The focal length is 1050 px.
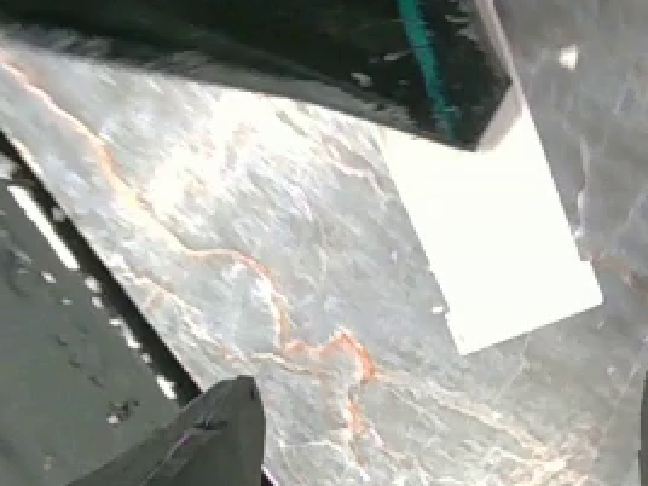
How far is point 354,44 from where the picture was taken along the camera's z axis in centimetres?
14.9

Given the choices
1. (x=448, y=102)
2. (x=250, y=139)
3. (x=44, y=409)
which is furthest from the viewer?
(x=44, y=409)

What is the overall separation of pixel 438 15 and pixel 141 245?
0.474ft

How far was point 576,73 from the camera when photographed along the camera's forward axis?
23.5cm

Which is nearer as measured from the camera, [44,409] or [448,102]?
[448,102]

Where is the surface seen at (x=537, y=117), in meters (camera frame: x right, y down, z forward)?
(0.050, -0.029, 0.238)

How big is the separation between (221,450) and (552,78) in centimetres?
14.6

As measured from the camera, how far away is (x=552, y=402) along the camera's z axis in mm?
244

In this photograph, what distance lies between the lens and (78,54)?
136mm

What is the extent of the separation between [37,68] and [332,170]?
3.25 inches

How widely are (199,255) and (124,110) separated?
4.1cm

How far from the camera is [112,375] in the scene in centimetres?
28.0

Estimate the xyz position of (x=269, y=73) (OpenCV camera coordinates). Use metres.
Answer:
(-0.007, -0.023, 0.148)

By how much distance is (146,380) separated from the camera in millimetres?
277

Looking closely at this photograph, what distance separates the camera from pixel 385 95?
15.4 cm

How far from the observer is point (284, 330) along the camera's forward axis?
26.4cm

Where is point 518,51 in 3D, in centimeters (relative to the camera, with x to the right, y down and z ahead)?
(4.5, -4.4, 23.8)

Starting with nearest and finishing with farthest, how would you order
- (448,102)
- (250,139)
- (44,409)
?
(448,102), (250,139), (44,409)

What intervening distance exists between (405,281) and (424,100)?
10.2 cm

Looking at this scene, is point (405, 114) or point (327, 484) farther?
point (327, 484)

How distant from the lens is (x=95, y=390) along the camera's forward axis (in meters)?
0.282
